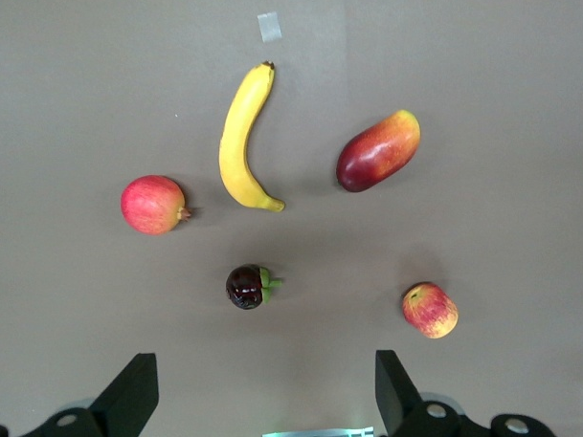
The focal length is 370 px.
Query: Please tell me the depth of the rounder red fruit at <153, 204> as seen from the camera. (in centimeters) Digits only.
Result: 45.3
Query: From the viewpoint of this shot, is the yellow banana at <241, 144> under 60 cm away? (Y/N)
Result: Y
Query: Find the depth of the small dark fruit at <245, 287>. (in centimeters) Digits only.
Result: 50.4
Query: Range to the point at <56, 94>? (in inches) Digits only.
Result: 18.8
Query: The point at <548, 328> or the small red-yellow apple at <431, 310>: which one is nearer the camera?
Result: small red-yellow apple at <431, 310>
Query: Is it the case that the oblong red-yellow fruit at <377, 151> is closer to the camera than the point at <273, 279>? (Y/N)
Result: Y
